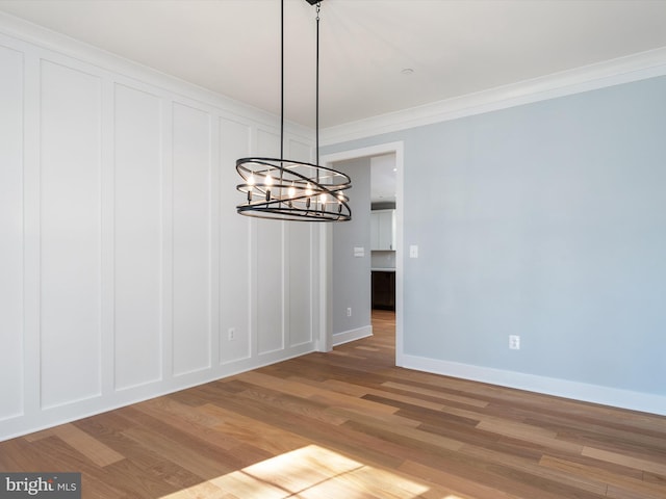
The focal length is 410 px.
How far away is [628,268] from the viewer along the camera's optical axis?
10.4 feet

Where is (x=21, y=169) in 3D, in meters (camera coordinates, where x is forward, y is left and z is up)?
(2.68, 2.05, 0.52)

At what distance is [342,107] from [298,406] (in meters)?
2.92

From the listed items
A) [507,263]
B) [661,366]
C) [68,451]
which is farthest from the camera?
[507,263]

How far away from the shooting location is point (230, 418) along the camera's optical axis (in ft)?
9.70

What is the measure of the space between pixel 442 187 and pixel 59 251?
3.34m

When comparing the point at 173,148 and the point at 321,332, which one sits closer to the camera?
the point at 173,148

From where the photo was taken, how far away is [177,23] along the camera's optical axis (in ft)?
8.74

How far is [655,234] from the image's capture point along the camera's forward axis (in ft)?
10.1

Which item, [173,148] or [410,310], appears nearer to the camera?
[173,148]

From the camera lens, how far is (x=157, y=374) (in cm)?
343

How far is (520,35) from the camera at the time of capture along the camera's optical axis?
2.82 metres

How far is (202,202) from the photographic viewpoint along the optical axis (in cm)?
380

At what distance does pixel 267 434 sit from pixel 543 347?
2434 millimetres

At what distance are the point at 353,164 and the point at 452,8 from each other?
3.38 m

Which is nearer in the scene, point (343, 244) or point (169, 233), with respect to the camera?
point (169, 233)

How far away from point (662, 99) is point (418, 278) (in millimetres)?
2448

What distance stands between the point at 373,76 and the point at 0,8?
258 cm

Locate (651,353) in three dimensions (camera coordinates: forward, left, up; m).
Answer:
(3.08, -2.42, -0.79)

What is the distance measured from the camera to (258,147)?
14.3ft

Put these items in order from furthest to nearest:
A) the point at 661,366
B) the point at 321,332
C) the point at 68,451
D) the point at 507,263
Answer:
the point at 321,332, the point at 507,263, the point at 661,366, the point at 68,451

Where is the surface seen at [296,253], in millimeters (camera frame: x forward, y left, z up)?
(4820, 438, -43)

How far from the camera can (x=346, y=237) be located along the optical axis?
225 inches
